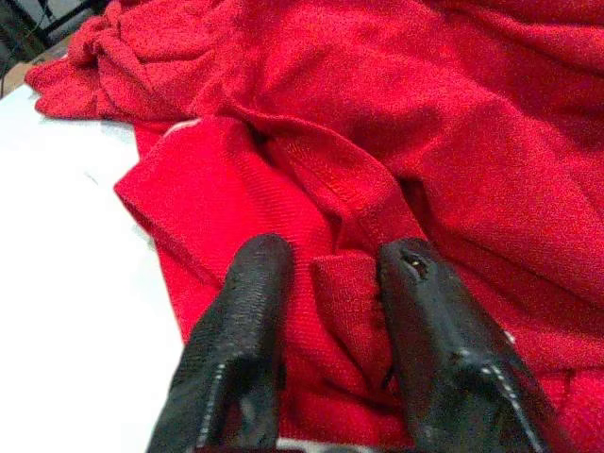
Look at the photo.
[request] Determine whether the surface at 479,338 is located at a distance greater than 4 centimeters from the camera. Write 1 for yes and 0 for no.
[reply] 1
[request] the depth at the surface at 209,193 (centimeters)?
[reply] Around 12.3 centimeters.
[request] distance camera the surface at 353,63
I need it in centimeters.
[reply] Maybe 12.0 centimeters.
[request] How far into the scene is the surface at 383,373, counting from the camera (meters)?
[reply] Roughly 0.088 meters from the viewpoint.
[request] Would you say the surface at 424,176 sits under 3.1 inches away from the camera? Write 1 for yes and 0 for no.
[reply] 0
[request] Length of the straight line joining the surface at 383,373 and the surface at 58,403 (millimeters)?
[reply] Just about 118 millimeters.
